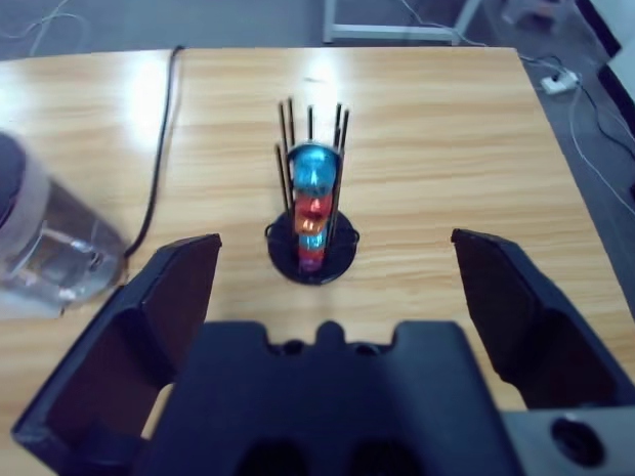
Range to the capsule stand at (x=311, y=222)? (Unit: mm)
Its depth is about 237mm.
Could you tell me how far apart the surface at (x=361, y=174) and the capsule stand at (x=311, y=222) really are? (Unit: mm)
Around 216mm.
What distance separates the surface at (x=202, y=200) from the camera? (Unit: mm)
404mm, roughly.
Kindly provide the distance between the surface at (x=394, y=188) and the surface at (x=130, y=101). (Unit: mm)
Estimated: 407mm.
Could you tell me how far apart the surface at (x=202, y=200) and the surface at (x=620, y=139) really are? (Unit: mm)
roughly 2071mm
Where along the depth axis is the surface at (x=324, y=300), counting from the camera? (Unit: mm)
It's roughly 356mm from the lens.
